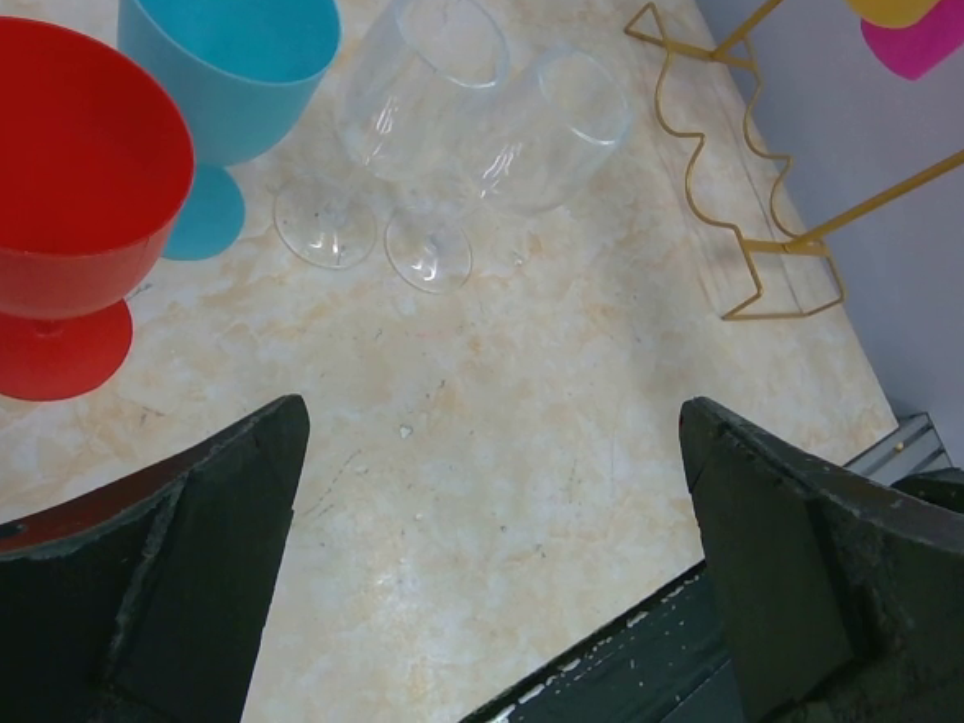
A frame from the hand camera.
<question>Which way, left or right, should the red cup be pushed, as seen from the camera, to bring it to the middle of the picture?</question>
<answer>right</answer>
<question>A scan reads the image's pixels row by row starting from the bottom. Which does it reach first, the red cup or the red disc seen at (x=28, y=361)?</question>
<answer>the red disc</answer>
